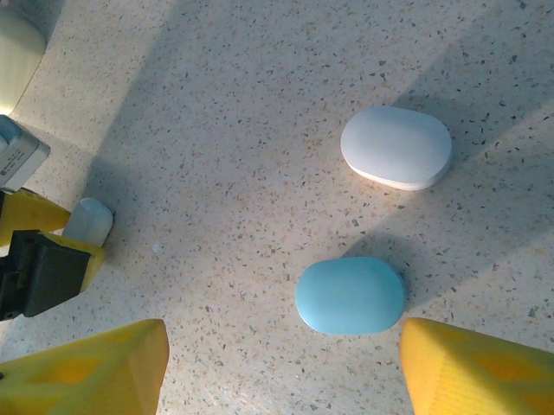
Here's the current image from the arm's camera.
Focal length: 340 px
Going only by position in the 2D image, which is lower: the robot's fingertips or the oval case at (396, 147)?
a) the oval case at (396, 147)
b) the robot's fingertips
b

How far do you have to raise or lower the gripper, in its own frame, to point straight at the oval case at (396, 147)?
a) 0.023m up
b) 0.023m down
a

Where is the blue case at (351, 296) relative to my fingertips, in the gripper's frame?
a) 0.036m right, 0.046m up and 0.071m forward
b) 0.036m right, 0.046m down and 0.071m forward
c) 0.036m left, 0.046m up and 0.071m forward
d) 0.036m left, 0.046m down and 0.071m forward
b

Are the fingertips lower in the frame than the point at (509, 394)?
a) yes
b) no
b

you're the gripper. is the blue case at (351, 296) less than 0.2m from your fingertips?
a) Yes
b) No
a

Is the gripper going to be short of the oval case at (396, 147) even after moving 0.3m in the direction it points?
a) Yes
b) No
b

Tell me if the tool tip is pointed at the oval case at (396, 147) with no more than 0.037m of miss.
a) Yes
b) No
b

